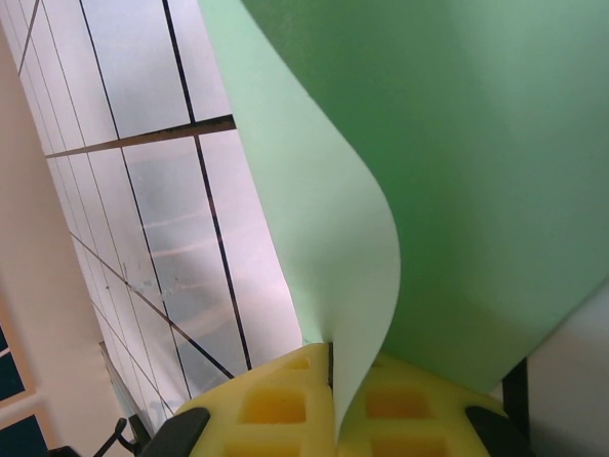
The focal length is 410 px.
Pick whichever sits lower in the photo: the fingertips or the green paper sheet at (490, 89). The fingertips
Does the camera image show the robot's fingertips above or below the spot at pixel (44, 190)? Below
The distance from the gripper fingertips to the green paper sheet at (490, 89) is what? Approx. 68 mm
